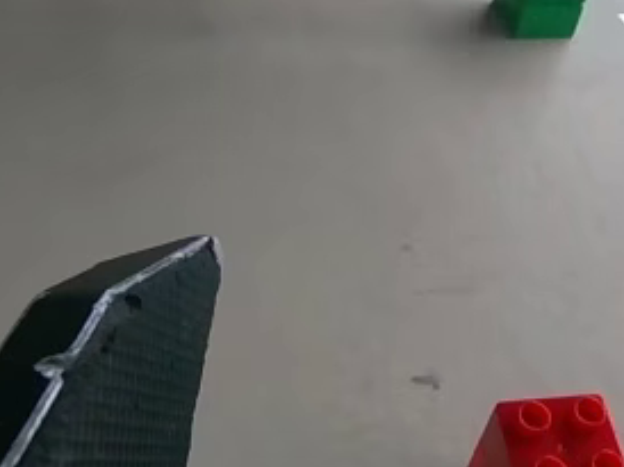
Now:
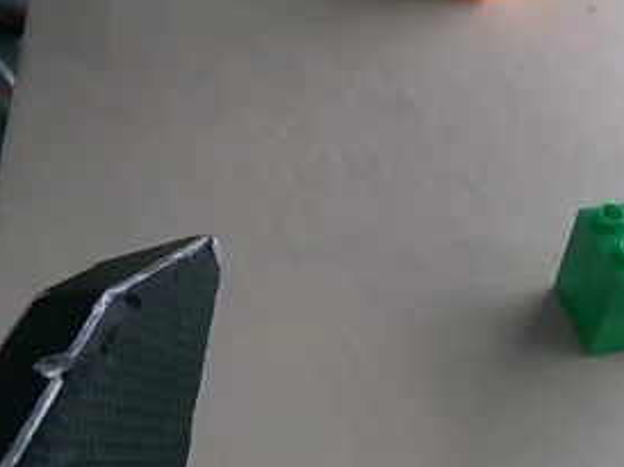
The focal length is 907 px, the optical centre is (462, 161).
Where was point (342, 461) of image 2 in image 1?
hidden
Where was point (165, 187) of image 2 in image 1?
out of view
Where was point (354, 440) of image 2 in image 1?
hidden
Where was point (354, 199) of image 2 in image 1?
[153, 123]
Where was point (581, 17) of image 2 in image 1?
out of view
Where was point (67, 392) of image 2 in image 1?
on the gripper
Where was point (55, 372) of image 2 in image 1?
on the gripper
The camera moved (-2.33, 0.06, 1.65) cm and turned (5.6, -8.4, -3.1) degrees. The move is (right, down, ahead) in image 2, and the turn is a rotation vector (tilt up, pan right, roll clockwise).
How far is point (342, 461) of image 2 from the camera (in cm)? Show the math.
Match in image 1: hidden, so can't triangulate
Estimated depth ≈ 23.6 cm
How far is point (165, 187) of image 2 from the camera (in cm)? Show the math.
Match in image 1: out of view, so can't triangulate
Estimated depth ≈ 30.4 cm
